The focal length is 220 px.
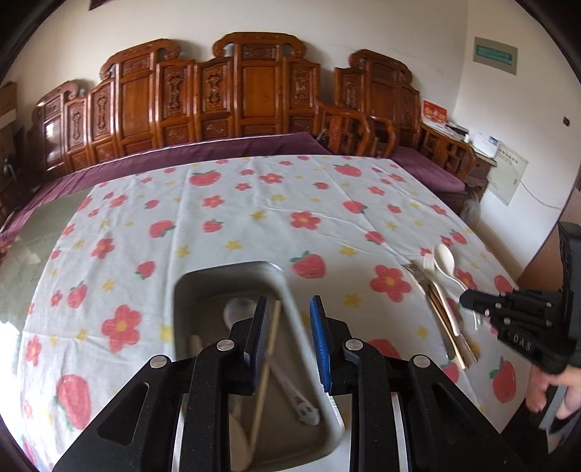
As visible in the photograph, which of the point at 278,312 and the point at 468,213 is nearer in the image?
the point at 278,312

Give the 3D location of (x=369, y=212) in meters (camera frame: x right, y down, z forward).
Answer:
(0.164, -0.072, 0.439)

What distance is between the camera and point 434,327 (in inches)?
9.94

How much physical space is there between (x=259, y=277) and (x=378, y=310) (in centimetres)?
16.0

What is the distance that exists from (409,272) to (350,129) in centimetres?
75.2

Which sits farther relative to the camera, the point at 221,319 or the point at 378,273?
the point at 378,273

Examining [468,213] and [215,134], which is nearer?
[215,134]

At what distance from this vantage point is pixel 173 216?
0.379 m

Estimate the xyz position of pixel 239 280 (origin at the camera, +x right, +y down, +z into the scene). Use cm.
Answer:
(-5.9, 3.9, 25.6)

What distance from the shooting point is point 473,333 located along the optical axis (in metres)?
0.240

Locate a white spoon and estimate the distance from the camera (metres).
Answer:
[446,259], 0.332 metres

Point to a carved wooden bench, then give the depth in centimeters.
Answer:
(254, 91), 98.2 centimeters

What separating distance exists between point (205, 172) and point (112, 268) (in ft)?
1.096

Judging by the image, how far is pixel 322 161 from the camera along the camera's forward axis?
0.615 metres

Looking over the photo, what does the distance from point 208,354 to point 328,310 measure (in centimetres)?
21.9

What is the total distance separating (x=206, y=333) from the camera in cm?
23.0

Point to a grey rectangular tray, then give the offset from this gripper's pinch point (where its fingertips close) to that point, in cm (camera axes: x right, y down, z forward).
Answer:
[276, 290], offset (-1.7, 1.8, 13.6)

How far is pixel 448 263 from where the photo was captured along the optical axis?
1.077 ft

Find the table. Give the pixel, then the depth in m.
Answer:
(254, 218), 0.391 m

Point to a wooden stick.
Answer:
[267,367]

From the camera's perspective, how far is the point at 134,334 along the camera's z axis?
212 mm

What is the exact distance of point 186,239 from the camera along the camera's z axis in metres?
0.340
